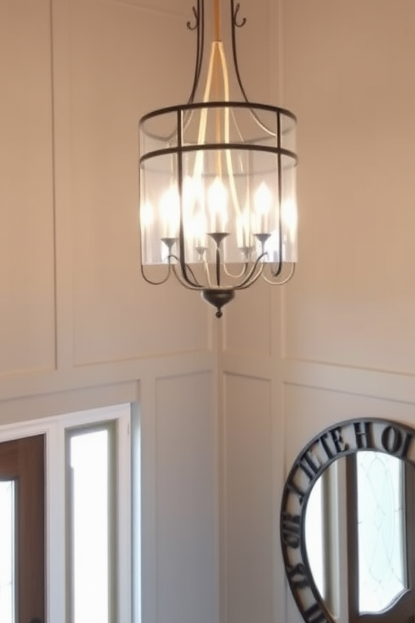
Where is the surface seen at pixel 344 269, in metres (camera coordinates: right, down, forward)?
(0.55, -0.16, 3.62)

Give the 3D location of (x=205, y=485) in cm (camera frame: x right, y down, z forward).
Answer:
(-1, 82, 422)

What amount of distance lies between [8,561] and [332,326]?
165 cm

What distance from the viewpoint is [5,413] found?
11.6 ft

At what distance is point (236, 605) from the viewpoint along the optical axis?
417cm

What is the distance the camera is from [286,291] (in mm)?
3884

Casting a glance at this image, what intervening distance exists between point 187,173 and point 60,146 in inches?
60.4

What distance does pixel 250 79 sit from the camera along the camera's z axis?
13.3 feet

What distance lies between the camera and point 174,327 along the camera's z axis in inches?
162

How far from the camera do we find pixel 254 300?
4.07 m

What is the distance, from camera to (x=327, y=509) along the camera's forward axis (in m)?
3.69

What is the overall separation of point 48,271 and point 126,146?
2.20 feet

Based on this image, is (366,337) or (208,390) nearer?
(366,337)

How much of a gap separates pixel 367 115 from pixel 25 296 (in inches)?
59.2

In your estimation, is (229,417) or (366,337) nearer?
(366,337)

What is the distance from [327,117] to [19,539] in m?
2.13

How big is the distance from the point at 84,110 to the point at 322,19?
3.37 feet

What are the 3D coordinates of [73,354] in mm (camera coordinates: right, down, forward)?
(-554, 178, 3753)

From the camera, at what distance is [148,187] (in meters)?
2.45

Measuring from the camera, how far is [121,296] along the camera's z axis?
394 cm
